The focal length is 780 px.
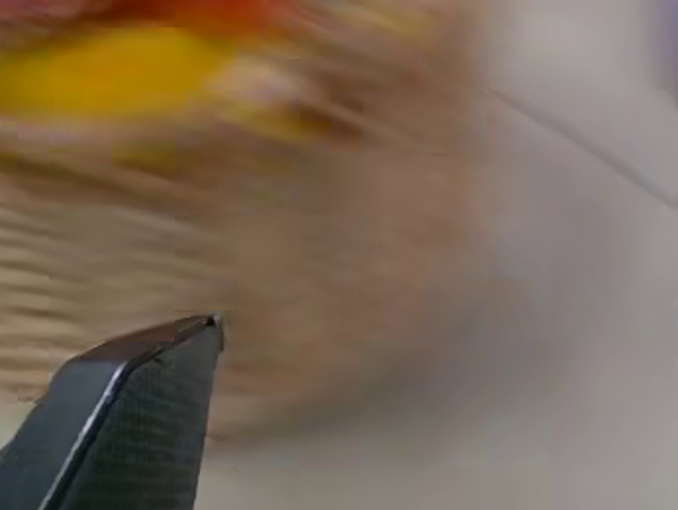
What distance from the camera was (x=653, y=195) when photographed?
30.6 cm

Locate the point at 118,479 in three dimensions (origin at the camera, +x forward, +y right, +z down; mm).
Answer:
(70, -20, 20)

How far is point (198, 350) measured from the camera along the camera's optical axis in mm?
96

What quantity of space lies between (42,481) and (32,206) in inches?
3.67

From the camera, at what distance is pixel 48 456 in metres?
0.07

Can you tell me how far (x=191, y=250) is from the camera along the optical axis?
0.508 ft

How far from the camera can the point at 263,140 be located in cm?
14.4

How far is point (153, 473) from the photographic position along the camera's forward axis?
7.8 centimetres

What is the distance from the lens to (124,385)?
7.4cm

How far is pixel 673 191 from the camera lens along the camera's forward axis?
0.31m

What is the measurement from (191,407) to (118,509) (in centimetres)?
2.2

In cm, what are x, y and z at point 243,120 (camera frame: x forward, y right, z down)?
(13.9, -1.6, -2.3)

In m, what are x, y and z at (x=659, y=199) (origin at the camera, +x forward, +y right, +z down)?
(0.304, 0.130, -0.023)

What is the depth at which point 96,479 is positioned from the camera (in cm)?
6.7
